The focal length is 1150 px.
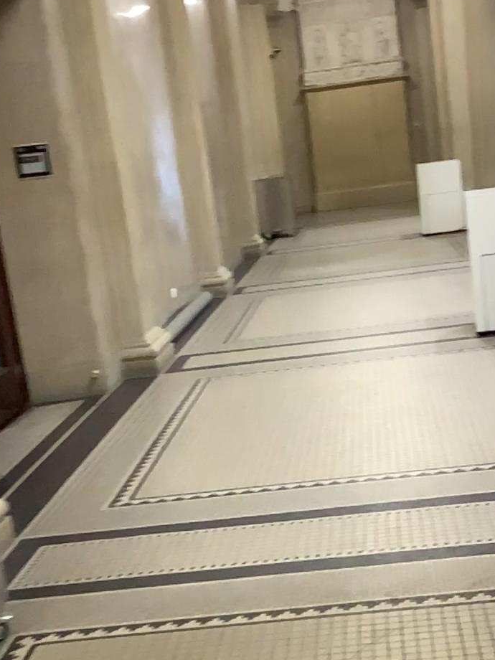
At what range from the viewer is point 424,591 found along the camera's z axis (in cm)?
373

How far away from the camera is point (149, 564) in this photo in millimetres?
4333

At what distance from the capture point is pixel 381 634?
3.46 meters

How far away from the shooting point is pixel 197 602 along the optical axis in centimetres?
391
